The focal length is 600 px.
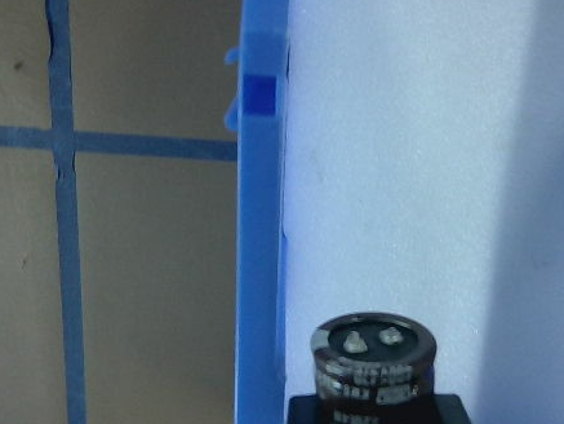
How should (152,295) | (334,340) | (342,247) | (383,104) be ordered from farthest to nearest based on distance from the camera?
1. (152,295)
2. (342,247)
3. (383,104)
4. (334,340)

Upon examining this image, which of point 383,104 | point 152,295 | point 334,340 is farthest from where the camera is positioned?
point 152,295

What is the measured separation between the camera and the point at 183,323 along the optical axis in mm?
326

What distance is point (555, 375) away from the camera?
310 millimetres

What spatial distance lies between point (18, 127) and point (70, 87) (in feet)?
0.11

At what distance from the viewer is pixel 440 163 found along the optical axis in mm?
276

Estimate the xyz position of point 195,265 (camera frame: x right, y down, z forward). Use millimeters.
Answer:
(-45, 28, 315)

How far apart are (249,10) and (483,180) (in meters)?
0.17

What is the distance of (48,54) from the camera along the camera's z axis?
28.3 centimetres

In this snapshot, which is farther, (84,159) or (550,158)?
(84,159)

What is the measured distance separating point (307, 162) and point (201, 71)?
0.216ft

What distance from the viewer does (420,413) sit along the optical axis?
5.18 inches

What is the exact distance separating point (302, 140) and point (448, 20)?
84 millimetres

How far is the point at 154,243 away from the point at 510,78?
19.2 cm

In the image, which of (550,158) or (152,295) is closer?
(550,158)

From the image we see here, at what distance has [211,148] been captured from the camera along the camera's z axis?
296 millimetres

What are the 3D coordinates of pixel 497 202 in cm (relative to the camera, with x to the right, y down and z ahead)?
(10.4, -0.5, 28.1)

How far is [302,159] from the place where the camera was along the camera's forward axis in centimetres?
27.7

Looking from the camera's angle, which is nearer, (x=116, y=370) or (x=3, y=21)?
(x=3, y=21)

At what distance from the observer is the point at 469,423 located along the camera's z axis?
0.13 m

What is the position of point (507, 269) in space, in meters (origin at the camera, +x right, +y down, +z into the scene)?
(0.113, 0.029, 0.292)

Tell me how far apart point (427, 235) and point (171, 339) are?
0.15 metres

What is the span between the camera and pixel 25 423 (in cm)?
34.6
